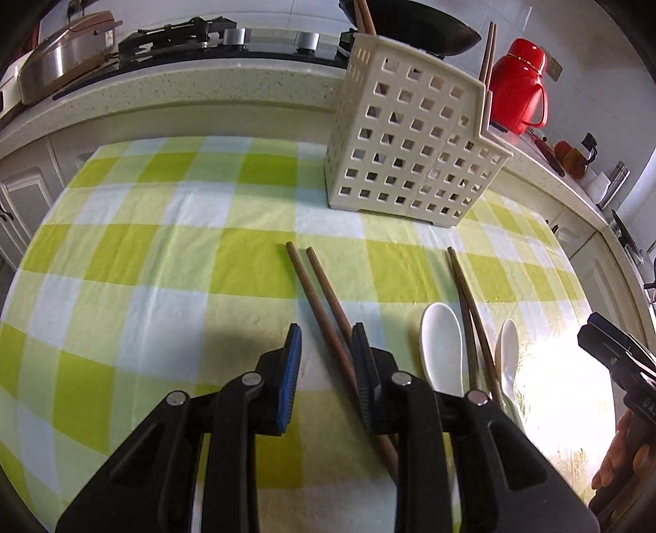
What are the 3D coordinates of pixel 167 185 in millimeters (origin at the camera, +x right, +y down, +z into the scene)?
(-151, -80, 196)

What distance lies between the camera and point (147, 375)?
4.30 inches

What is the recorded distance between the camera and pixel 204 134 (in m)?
0.254

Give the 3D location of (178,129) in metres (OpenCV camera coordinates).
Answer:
(-0.186, -0.176, 0.240)

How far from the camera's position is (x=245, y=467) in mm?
44

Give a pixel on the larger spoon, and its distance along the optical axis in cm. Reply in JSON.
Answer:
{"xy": [440, 347], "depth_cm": 14.8}

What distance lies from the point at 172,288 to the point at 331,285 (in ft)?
0.356

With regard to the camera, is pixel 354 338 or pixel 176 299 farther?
pixel 176 299

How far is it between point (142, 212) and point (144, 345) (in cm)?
12.0

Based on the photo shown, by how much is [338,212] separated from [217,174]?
12.5 cm

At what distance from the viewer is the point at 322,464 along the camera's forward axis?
106 mm

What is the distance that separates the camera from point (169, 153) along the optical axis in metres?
0.226

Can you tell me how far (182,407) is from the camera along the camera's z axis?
0.201 feet

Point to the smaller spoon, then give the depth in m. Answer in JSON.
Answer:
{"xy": [509, 352], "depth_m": 0.150}

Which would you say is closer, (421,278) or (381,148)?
(381,148)

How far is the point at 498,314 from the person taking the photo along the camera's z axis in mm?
194

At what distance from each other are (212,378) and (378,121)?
19.0cm

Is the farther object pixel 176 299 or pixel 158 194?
pixel 158 194

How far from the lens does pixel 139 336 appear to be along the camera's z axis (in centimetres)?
12.0
